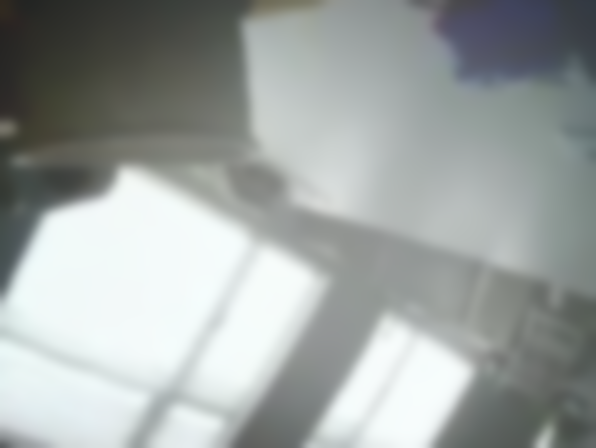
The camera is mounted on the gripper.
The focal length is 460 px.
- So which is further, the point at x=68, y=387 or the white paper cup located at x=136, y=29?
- the point at x=68, y=387
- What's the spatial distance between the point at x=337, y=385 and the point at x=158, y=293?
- around 1.56 m
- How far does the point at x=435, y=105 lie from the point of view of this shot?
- around 0.56 m
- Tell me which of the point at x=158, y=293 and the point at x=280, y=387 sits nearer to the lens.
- the point at x=158, y=293
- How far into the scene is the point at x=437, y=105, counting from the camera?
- around 0.56 m
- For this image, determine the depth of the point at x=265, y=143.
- around 1.18 m
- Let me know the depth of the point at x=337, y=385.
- around 3.25 m
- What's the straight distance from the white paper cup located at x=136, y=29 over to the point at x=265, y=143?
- around 1.10 m
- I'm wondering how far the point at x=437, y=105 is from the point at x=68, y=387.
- around 2.46 m
